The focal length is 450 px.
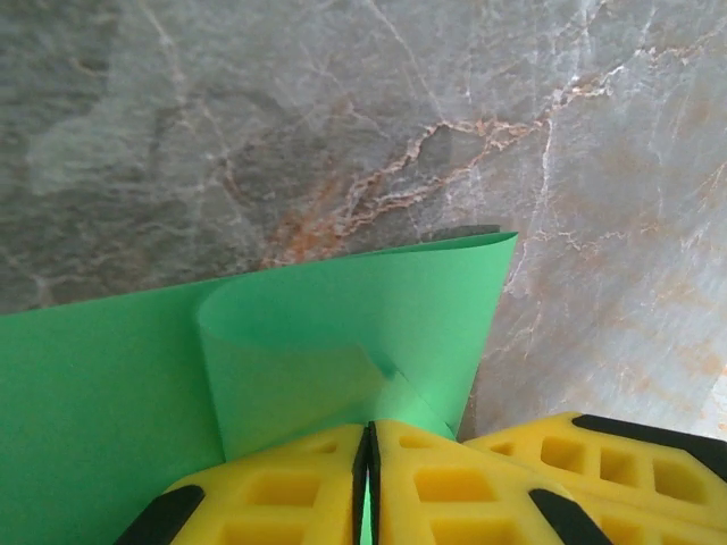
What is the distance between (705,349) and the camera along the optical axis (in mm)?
351

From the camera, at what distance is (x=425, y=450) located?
2.94 inches

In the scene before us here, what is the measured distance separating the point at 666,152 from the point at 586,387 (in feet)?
0.318

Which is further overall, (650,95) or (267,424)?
(650,95)

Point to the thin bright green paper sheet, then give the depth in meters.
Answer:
(342,329), 0.075 meters

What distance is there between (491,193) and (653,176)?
0.276ft

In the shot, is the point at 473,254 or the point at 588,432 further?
the point at 588,432

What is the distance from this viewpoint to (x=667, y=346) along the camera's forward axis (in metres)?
0.252

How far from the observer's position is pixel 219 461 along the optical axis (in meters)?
0.070

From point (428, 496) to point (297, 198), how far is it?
5.2cm

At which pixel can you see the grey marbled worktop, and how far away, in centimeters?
(227, 112), 5.0 centimeters

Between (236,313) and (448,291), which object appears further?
(448,291)

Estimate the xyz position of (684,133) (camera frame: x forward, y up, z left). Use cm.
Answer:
(13.9, 4.4, -10.3)

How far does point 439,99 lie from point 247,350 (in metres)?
0.048

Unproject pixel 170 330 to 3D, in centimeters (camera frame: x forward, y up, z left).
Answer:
(5.5, -0.7, 2.3)

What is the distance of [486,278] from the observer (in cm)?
9.5

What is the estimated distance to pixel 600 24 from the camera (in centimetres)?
8.8

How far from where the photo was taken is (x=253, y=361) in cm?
6.6

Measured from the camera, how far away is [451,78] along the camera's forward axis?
0.227 ft
